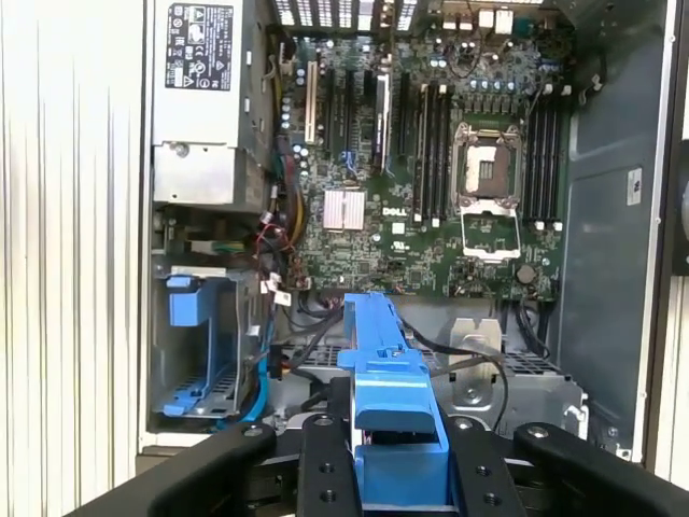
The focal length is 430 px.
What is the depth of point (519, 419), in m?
0.410
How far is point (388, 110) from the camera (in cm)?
41.0
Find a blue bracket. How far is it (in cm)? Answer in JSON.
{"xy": [401, 474], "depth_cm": 10.1}
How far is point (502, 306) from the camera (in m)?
0.508
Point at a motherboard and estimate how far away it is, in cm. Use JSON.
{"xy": [426, 137], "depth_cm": 47.7}
